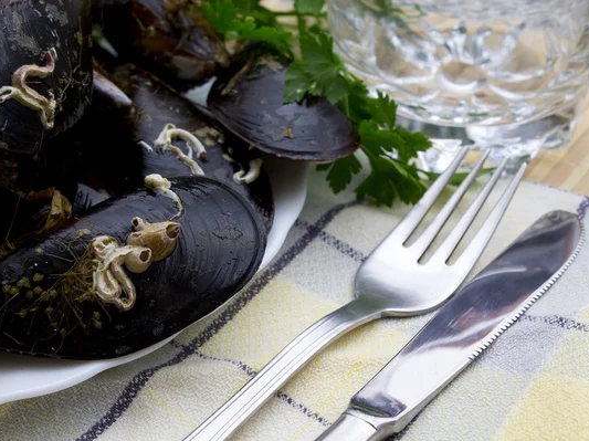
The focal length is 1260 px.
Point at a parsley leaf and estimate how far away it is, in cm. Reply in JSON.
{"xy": [316, 71], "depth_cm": 40.2}
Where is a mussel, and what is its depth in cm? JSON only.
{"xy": [164, 139], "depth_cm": 38.2}
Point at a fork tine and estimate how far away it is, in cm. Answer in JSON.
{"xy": [490, 223], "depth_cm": 38.7}
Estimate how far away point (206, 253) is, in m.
0.342
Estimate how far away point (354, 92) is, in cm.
40.9
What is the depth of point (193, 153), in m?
0.385
